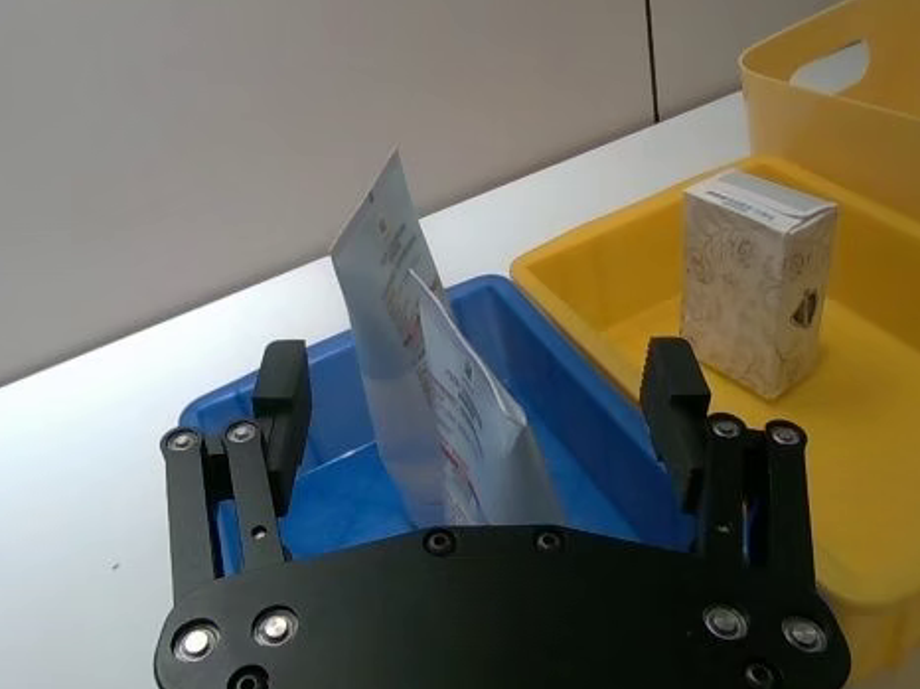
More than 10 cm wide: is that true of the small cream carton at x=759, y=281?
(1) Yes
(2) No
(2)

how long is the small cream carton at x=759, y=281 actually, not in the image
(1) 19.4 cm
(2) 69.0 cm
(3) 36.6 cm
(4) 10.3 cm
(4)

